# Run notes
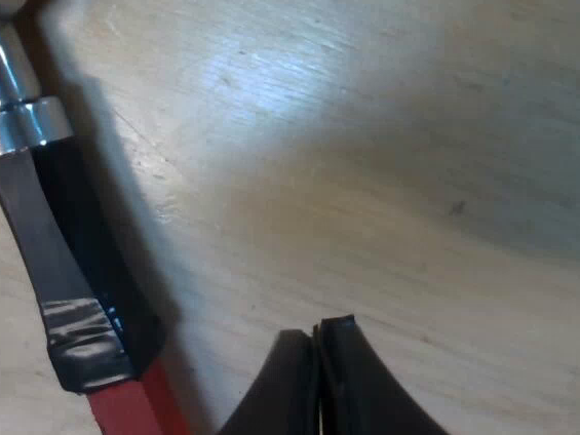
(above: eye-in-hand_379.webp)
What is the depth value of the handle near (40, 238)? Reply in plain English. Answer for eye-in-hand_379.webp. In camera coordinates, the handle near (40, 238) has a depth of 173 mm.
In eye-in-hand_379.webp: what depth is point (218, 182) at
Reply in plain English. Point (218, 182) has a depth from the camera of 187 mm.
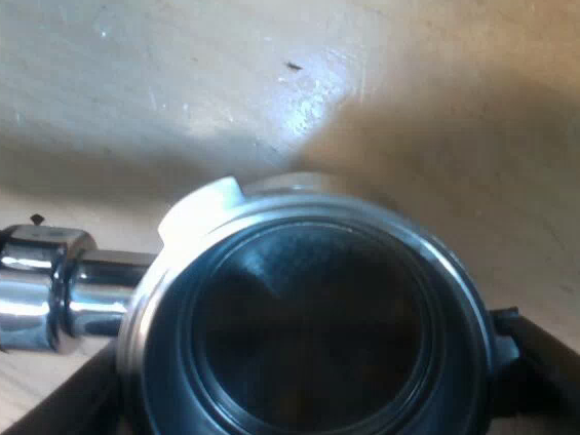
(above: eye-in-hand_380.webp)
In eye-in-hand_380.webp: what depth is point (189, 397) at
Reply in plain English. The depth at point (189, 397) is 113 mm.
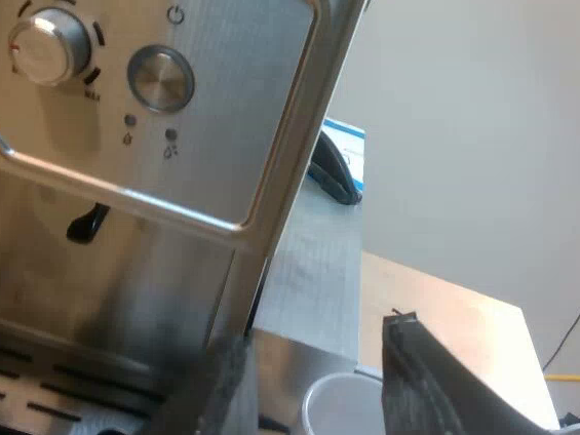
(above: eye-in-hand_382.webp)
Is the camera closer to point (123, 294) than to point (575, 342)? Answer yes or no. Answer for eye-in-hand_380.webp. yes
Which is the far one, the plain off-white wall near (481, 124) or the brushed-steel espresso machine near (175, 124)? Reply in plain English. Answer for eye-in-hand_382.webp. For the plain off-white wall near (481, 124) versus the brushed-steel espresso machine near (175, 124), the deeper object is the plain off-white wall.
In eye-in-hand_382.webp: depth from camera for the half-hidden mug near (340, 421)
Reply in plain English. The half-hidden mug near (340, 421) sits 384 mm from the camera.
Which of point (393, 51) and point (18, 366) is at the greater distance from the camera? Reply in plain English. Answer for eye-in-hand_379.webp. Depth comparison of point (393, 51) and point (18, 366): the farther is point (18, 366).
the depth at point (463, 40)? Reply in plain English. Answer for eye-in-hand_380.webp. Looking through the camera, point (463, 40) is about 163 mm away.
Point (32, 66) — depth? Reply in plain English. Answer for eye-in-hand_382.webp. From where the picture was taken, point (32, 66) is about 183 mm away.
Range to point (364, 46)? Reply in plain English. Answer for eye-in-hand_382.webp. Looking through the camera, point (364, 46) is about 951 mm away.
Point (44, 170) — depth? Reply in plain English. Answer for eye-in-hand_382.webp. The estimated depth of point (44, 170) from the camera is 208 mm.
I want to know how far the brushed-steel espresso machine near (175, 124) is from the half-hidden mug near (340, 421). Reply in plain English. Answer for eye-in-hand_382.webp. The direct distance between the brushed-steel espresso machine near (175, 124) and the half-hidden mug near (340, 421) works out to 251 mm.
